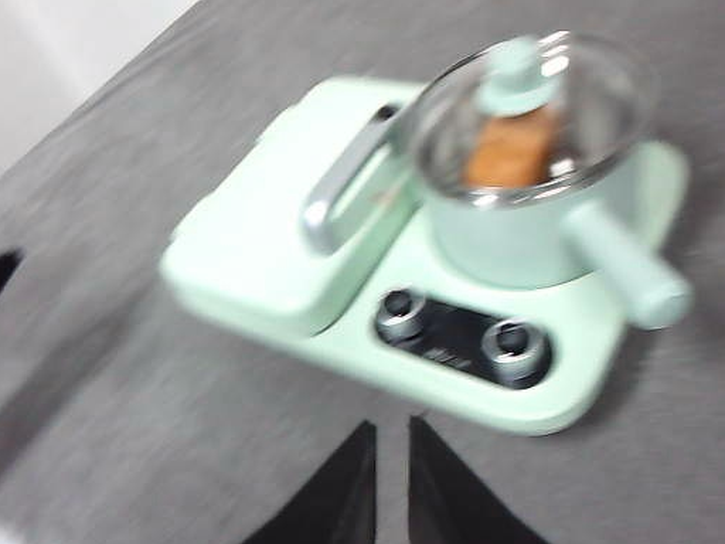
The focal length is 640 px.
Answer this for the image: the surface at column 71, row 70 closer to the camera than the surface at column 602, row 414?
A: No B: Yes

A

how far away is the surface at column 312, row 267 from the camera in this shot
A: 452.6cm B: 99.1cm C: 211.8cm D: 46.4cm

D

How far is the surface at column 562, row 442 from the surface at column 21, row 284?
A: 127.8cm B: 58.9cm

B

